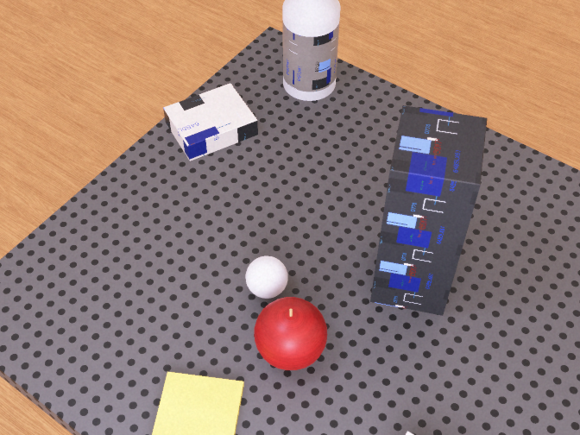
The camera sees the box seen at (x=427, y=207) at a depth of 694 millimeters.
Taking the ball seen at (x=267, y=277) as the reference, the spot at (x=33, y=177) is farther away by 953 millimeters.
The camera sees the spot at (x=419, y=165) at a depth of 672 millimeters.
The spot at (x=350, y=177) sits 931 millimeters from the camera.
